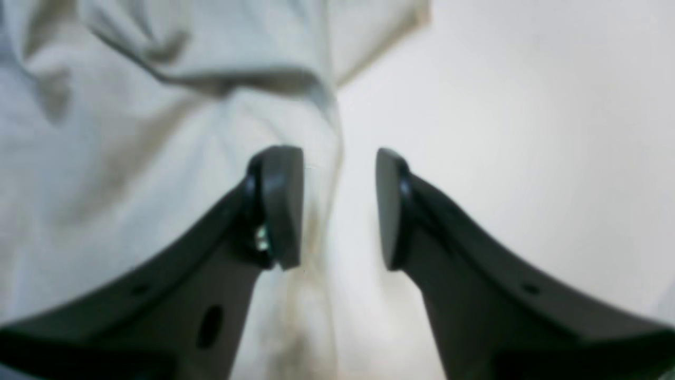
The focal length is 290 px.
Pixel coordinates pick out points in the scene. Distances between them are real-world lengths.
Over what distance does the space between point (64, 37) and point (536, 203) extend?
299 millimetres

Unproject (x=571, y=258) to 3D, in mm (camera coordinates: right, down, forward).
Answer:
(168, 49, 207)

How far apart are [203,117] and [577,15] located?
0.234 metres

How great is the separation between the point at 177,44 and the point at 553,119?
0.231m

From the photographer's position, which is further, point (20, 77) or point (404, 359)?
point (404, 359)

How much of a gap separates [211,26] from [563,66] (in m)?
0.212

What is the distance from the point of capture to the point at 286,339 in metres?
0.197

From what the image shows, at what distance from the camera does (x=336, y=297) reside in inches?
7.77

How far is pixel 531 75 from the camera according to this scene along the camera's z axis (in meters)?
0.178

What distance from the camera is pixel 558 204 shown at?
0.647 feet

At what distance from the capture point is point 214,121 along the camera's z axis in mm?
170

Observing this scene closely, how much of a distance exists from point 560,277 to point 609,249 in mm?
41

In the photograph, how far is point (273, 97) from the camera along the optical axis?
0.172 m

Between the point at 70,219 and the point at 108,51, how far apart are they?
9.9 centimetres

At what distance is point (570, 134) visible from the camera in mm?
188

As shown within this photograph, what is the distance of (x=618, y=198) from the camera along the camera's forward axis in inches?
7.91

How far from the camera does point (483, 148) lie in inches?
7.26

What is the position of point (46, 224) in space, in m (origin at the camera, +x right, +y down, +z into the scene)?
(-0.171, 0.020, 0.167)

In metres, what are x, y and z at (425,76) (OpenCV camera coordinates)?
(0.052, -0.068, 0.172)
